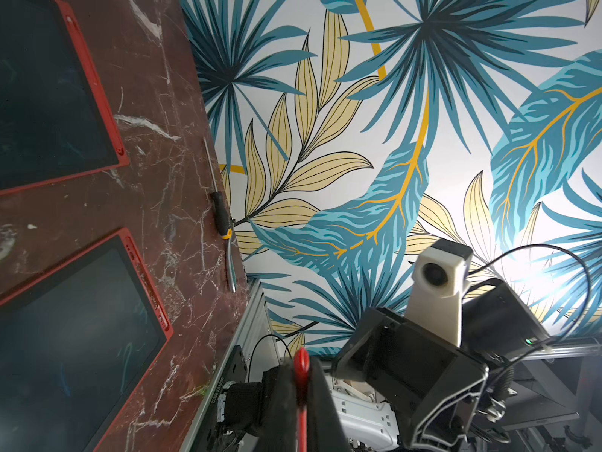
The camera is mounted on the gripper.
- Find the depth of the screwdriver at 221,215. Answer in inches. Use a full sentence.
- In camera coordinates, the screwdriver at 221,215 has a depth of 19.3 inches.
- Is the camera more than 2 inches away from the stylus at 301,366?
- yes
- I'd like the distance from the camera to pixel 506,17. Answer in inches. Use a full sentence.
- In this image, the depth of pixel 506,17 is roughly 18.8 inches.
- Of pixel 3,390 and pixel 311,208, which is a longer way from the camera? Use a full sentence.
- Seen from the camera, of pixel 3,390 and pixel 311,208 the further one is pixel 311,208.
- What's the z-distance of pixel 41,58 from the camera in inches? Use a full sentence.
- The range from the camera to pixel 41,58 is 8.4 inches.
